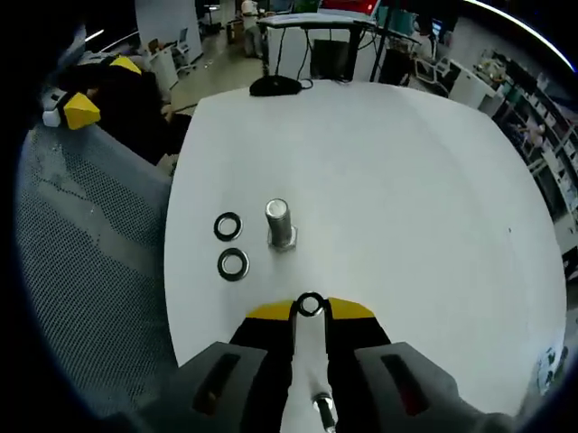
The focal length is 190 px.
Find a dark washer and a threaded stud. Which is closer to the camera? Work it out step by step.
Dark washer: at (228, 225), depth ≈ 21.7 cm
Threaded stud: at (279, 224), depth ≈ 15.8 cm
Compare the depths: 15.8 < 21.7
Closer: threaded stud
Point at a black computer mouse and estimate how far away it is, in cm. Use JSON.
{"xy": [275, 86], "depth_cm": 34.0}
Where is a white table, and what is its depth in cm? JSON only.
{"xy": [387, 179], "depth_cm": 25.7}
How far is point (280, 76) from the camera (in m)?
0.350
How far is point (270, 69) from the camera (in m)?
1.635
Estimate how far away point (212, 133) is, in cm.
29.7
